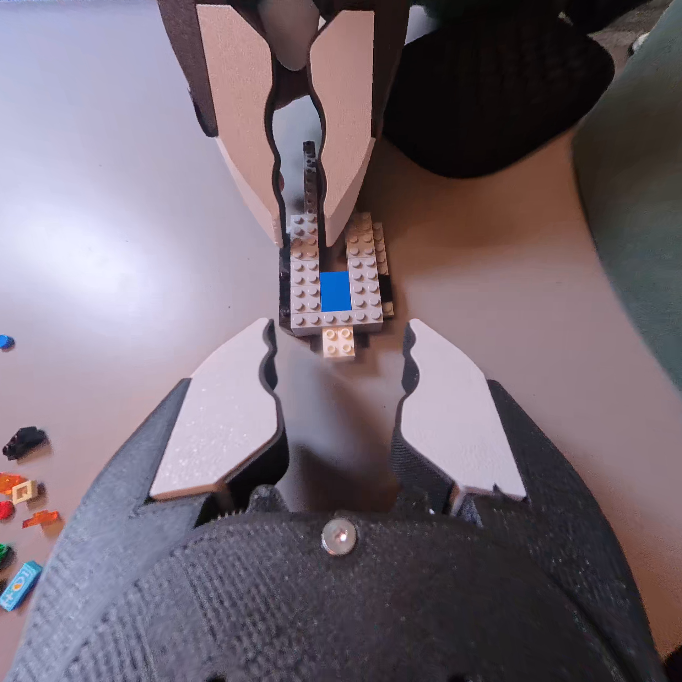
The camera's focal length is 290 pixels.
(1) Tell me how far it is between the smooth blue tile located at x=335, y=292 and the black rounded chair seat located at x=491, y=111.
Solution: 17.2 cm
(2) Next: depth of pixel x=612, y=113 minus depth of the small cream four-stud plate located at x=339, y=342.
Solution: 3.0 cm
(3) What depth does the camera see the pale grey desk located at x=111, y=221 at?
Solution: 19.0 cm
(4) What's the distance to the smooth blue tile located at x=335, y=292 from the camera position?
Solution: 15.5 cm
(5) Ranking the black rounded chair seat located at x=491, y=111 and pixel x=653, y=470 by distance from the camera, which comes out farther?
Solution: the black rounded chair seat located at x=491, y=111
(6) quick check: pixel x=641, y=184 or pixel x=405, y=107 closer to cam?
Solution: pixel x=641, y=184
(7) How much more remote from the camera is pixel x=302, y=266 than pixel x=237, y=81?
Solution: 4.1 cm
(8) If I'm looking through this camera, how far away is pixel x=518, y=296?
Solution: 17.2 cm
